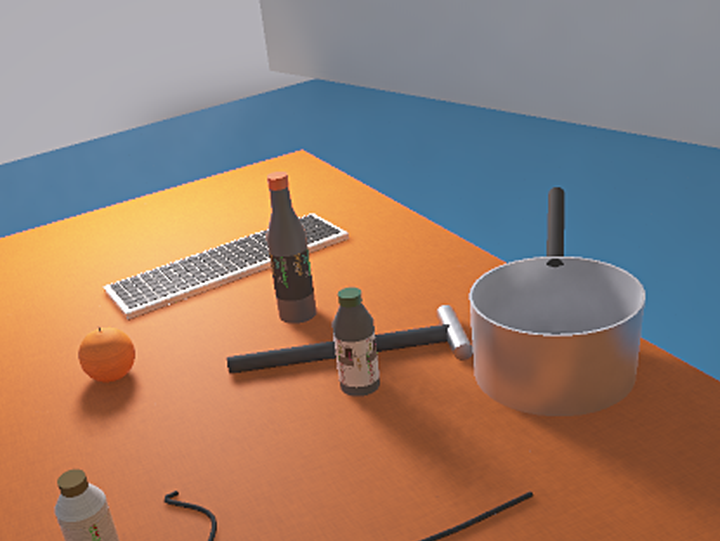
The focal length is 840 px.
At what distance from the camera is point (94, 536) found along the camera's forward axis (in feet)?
2.738

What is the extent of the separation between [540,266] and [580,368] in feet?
0.649

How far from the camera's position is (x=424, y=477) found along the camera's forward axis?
3.155ft

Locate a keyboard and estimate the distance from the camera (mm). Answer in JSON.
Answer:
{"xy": [210, 269], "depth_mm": 1467}

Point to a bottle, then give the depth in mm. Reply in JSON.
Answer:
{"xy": [87, 524], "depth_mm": 825}

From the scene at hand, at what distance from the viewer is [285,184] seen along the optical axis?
4.009 ft

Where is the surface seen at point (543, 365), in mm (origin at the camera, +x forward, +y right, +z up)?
(1013, 210, -111)

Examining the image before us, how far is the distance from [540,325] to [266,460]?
436 mm

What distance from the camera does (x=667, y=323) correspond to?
276.2cm

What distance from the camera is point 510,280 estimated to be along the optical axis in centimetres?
116.9

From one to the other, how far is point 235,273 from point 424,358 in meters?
0.421

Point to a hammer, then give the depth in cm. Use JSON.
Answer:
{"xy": [386, 342], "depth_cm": 119.3}

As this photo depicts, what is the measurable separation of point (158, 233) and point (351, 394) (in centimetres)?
73.5

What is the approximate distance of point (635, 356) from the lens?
105.8 centimetres

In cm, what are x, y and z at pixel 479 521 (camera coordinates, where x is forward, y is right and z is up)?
(89.1, 12.4, -26.2)

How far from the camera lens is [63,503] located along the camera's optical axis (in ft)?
2.703

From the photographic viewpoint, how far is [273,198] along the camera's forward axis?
1229 millimetres
